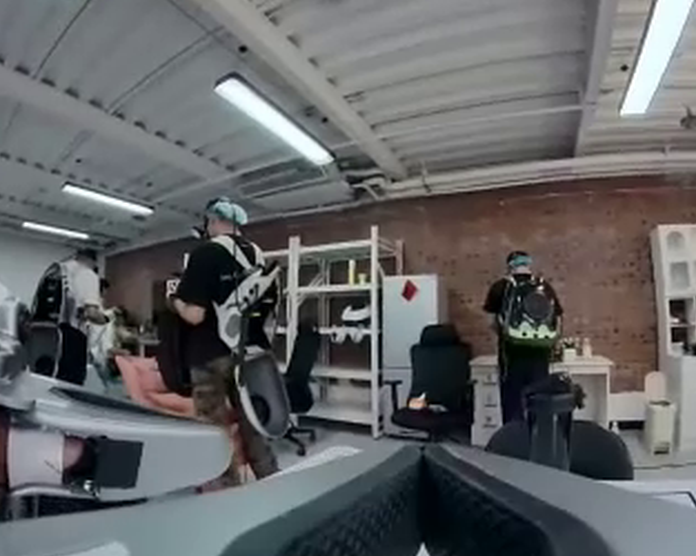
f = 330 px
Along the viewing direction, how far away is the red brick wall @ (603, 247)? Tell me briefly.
Approximately 2.57m.
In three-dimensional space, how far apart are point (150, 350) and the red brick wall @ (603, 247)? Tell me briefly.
Approximately 6.14m.
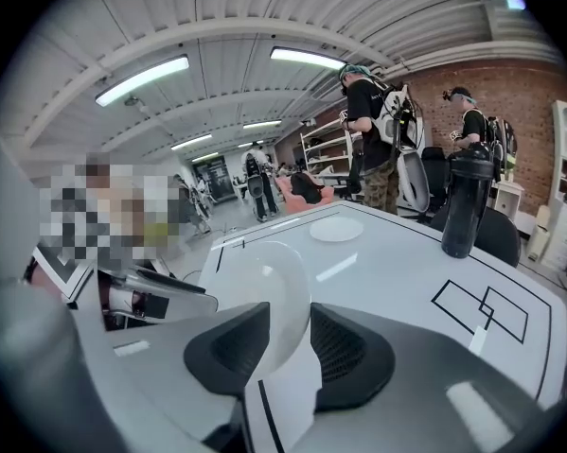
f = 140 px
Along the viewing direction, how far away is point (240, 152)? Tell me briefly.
Approximately 5.20m.
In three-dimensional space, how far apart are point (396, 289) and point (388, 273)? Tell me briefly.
Approximately 0.04m.
